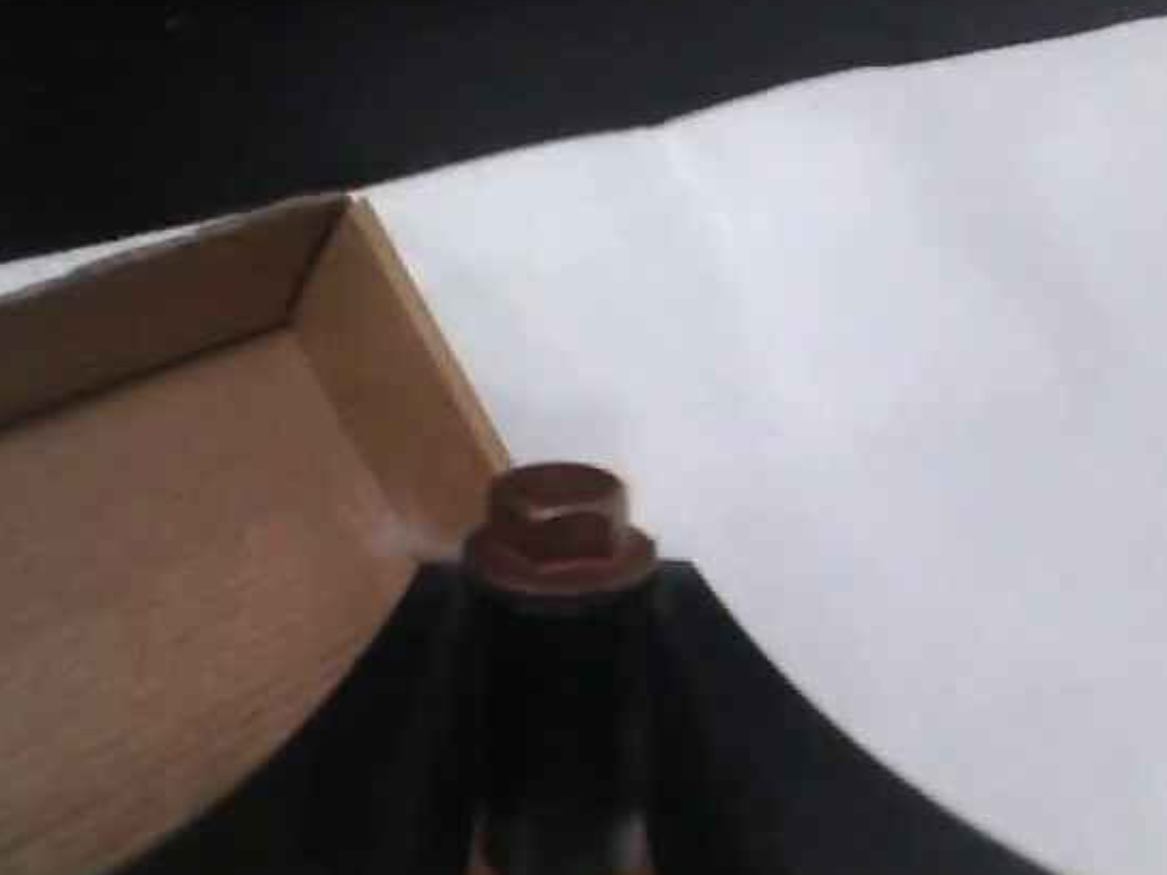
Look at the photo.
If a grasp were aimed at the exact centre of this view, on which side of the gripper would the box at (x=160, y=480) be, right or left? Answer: left
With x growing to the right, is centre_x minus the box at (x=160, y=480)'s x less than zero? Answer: no
